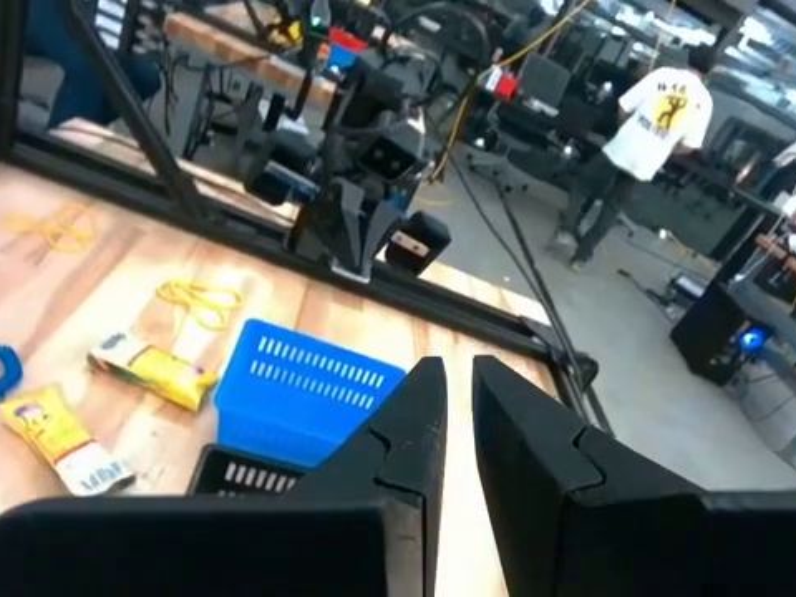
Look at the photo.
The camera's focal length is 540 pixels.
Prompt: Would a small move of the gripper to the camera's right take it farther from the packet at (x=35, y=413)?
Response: yes

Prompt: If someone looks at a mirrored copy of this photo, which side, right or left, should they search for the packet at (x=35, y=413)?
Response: right

